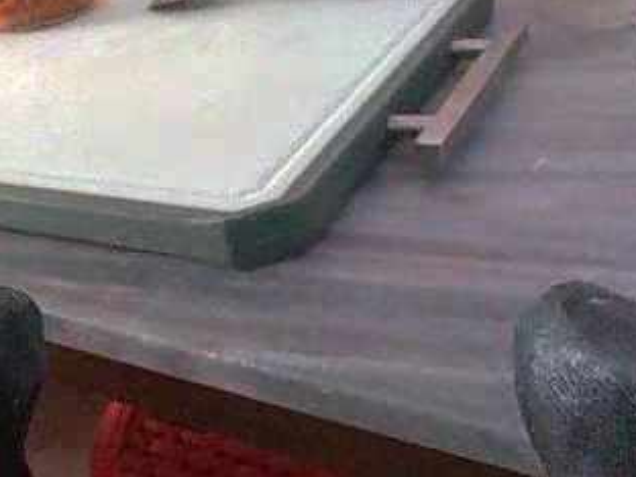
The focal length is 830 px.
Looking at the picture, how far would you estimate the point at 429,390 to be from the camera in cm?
23.6

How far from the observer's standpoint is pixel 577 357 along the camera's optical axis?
85 millimetres

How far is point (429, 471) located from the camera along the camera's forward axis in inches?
9.49

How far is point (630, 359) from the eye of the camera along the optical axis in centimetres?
7.9

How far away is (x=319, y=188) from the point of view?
306mm

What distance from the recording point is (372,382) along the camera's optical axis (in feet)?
0.790

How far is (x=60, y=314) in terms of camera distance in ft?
0.957

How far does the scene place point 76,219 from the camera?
12.57 inches

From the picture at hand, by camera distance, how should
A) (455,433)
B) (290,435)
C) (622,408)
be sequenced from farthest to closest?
(290,435) > (455,433) > (622,408)

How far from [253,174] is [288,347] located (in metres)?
0.082

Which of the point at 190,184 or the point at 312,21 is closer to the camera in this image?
the point at 190,184

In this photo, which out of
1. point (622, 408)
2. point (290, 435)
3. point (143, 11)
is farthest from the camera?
point (143, 11)

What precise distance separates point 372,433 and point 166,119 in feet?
0.636

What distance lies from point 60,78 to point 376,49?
178 mm

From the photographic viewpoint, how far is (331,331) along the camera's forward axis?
26.2 centimetres

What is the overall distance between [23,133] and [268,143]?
0.441ft

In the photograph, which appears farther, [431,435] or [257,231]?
[257,231]

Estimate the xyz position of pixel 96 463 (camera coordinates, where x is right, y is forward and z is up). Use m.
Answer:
(-0.158, 0.572, -0.161)

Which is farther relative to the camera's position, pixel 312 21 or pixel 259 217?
pixel 312 21

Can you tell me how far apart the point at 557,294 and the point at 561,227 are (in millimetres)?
202

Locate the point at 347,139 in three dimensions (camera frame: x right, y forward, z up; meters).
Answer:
(0.010, 0.328, 0.038)

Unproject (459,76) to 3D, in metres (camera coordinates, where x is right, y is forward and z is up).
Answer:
(0.065, 0.400, 0.075)

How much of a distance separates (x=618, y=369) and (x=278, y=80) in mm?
331
